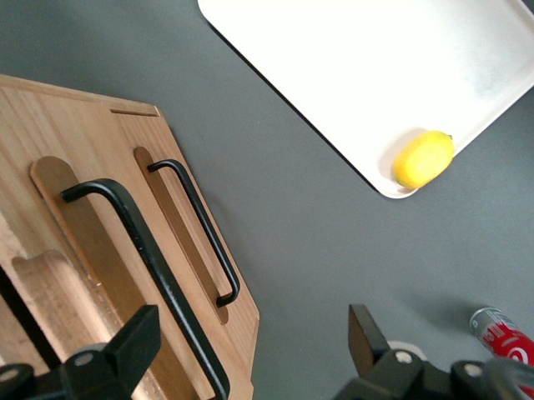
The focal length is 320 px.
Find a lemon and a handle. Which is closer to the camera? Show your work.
Lemon: pixel (425, 157), depth ≈ 38.6 cm
Handle: pixel (108, 187), depth ≈ 17.6 cm
Depths: 17.6 < 38.6
Answer: handle
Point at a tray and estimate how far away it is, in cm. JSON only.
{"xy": [379, 72], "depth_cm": 40.8}
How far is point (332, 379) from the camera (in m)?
0.522
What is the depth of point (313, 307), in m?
0.494
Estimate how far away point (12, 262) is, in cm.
14.8
